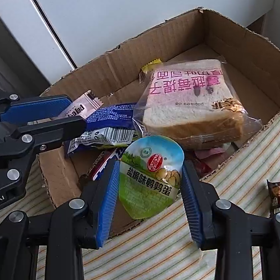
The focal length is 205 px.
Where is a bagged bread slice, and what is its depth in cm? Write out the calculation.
Position in the image: (192, 103)
Opposite edges: (134, 113), (237, 98)
Apparent size = √((237 - 134)² + (113 - 98)²) = 104 px
Real size ≈ 8.7 cm
Depth = focal length × real size / apparent size = 205 × 8.7 / 104 = 17.1 cm
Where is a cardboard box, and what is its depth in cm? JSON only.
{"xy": [252, 43], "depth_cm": 20.4}
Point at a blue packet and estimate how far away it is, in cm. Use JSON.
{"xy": [113, 114], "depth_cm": 21.0}
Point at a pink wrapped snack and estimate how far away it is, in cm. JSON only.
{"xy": [79, 108], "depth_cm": 15.4}
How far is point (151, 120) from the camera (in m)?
0.165
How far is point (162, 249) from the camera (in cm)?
15.9
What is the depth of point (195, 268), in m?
0.143
